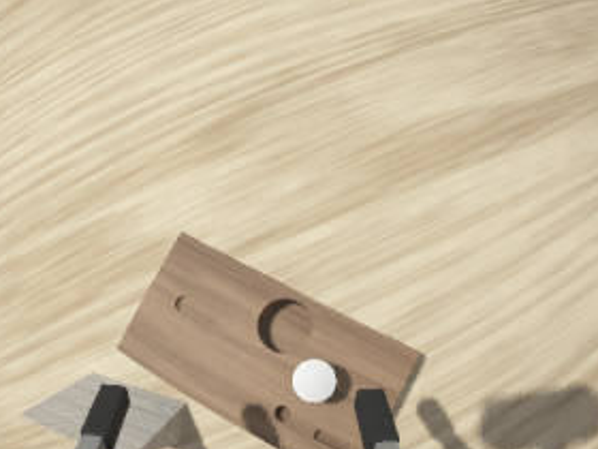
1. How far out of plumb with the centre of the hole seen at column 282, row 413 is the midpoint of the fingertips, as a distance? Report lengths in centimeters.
1.4
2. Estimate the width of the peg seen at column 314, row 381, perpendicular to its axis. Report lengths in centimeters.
2.1
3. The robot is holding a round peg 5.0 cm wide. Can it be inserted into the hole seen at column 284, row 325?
no
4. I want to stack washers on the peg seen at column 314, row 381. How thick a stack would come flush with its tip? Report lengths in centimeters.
2.1
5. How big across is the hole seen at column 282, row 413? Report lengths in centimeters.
0.9
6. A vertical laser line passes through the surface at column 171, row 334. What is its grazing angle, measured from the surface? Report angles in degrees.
90
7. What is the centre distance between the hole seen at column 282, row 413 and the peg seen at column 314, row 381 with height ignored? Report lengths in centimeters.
2.5
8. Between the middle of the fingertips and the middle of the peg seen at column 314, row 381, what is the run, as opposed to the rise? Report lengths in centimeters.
2.2
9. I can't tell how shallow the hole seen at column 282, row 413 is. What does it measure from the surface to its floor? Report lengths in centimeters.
0.8
